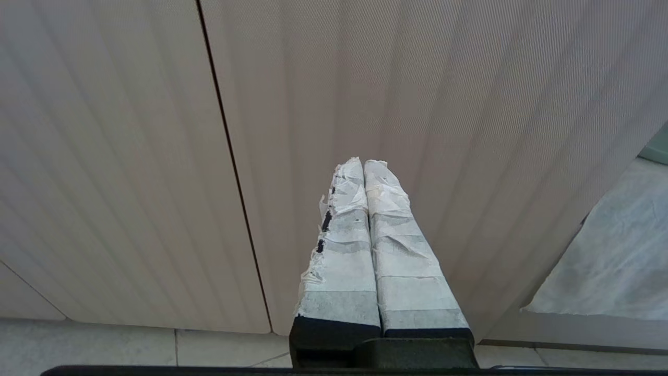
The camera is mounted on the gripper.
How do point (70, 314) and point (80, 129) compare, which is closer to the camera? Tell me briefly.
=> It looks like point (80, 129) is nearer.
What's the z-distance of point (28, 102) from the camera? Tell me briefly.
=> It's 31.8 cm away.
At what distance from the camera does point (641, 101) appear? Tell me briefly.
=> Depth: 29.5 cm.
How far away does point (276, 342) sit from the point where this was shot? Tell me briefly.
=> 71.3 cm or so.
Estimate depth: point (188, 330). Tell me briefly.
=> Estimated at 72.1 cm.
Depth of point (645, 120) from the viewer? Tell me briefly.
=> Close to 30.9 cm.
